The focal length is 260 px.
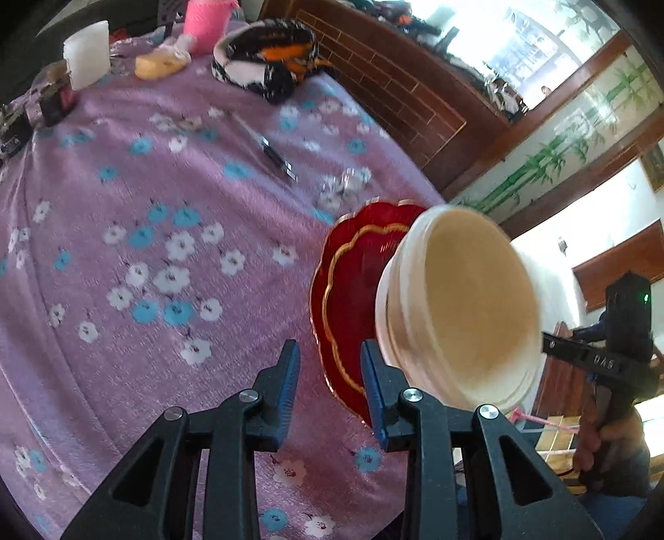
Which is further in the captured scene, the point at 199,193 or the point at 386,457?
the point at 199,193

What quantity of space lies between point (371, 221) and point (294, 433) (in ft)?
0.575

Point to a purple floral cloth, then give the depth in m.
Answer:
(137, 232), 0.161 m

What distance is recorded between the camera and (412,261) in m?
0.130

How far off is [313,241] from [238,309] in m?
0.087

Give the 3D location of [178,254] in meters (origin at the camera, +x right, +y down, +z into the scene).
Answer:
(-0.118, -0.020, 0.172)

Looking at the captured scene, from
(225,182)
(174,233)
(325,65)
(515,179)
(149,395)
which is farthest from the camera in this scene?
(515,179)

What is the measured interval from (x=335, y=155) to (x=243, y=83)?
0.545ft

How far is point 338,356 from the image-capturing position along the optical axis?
160 millimetres

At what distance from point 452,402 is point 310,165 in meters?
0.246

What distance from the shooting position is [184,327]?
0.514 feet

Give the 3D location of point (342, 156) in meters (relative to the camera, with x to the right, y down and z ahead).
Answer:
(0.013, -0.144, 0.275)

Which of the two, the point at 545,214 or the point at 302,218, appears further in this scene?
the point at 545,214

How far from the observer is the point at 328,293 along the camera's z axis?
0.566 ft

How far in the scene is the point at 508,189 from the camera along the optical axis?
2.454 feet

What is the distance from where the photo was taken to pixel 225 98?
24.1 centimetres

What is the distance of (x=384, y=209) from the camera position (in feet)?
0.675

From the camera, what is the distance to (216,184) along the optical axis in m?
0.200
